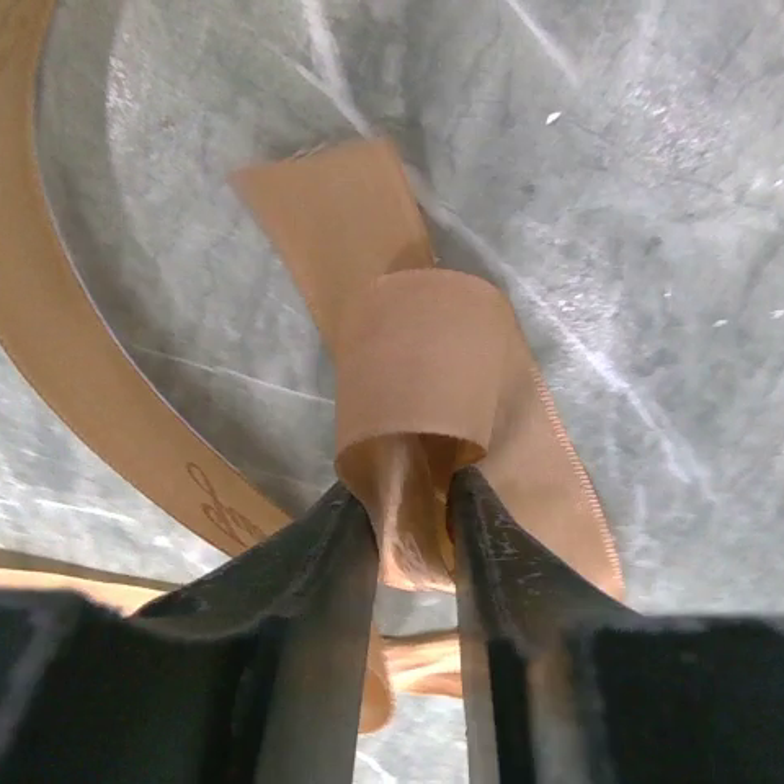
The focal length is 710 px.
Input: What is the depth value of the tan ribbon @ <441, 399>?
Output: 12.1 cm.
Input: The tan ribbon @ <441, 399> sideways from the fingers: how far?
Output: Right: 0.5 cm.
